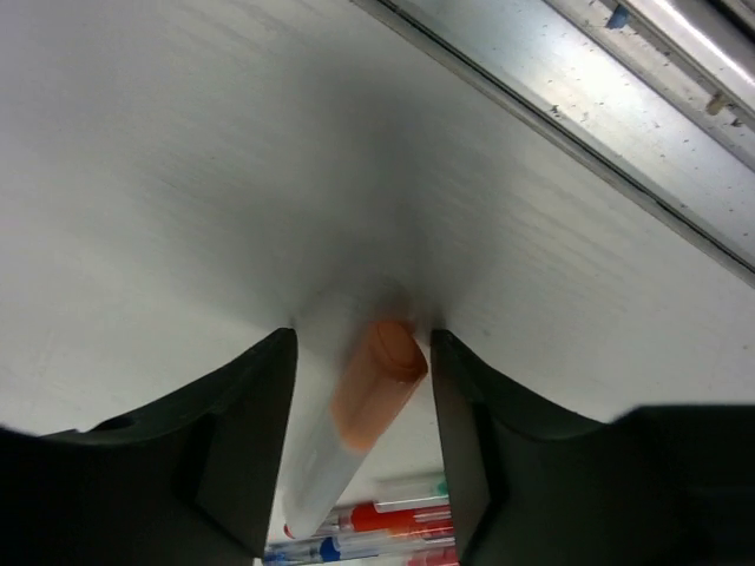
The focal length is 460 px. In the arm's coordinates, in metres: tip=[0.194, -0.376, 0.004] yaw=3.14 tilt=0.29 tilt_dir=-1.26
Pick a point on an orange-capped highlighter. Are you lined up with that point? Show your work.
Orange-capped highlighter: at (386, 368)
Where the gripper would land: (362, 340)
Offset right in the picture ~ 0.010 m
Offset up in the picture ~ 0.005 m (as if seen from straight overhead; perspective puts the point's pixel below the landing spot)
Picture right, in the arm's axes = (cos(yaw), sin(yaw)) = (cos(3.14), sin(3.14)) = (-1.000, 0.002)
Picture up, in the arm's axes = (-sin(yaw), cos(yaw)) = (-0.002, -1.000)
Move = offset right * picture right + offset up * picture up = 0.010 * (-1.000, 0.002) + 0.005 * (-0.002, -1.000) = (-0.010, -0.005) m
Goal = tip + move = (0.194, -0.376) + (-0.010, -0.005) = (0.184, -0.381) m
Distance to move = sqrt((-0.010)**2 + (-0.005)**2) = 0.011 m
Lined up (within 0.02 m)? 0.011 < 0.02, so yes
